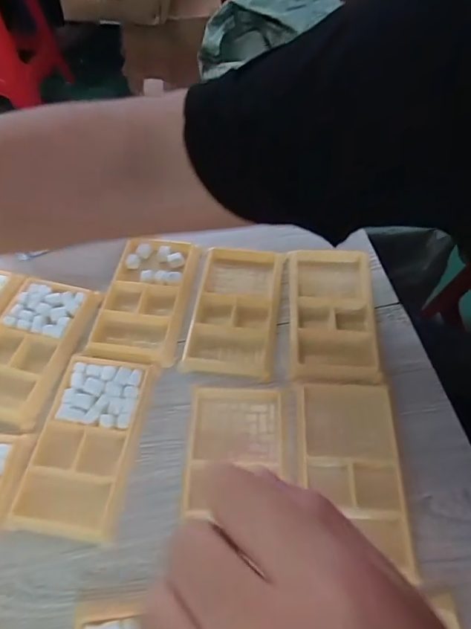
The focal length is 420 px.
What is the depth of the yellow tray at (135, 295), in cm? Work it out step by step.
Endpoints: (157, 239), (128, 361)
True span ≈ 11.7 cm
Span in the image = √((157 - 128)² + (361 - 239)²) = 125 px
Distance from the camera = focal length · true span / span in the image = 420 · 11.7 / 125 = 39.3 cm
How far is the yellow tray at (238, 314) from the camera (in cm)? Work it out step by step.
Endpoints: (240, 249), (225, 375)
True span ≈ 11.7 cm
Span in the image = √((240 - 225)² + (375 - 249)²) = 127 px
Distance from the camera = focal length · true span / span in the image = 420 · 11.7 / 127 = 38.7 cm
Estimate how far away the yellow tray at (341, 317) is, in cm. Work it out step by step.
Endpoints: (335, 251), (335, 382)
True span ≈ 12.0 cm
Span in the image = 382 - 251 = 131 px
Distance from the camera = focal length · true span / span in the image = 420 · 12.0 / 131 = 38.5 cm
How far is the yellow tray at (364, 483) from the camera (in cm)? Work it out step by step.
Endpoints: (382, 384), (413, 583)
True span ≈ 14.7 cm
Span in the image = √((413 - 382)² + (583 - 384)²) = 201 px
Distance from the camera = focal length · true span / span in the image = 420 · 14.7 / 201 = 30.7 cm
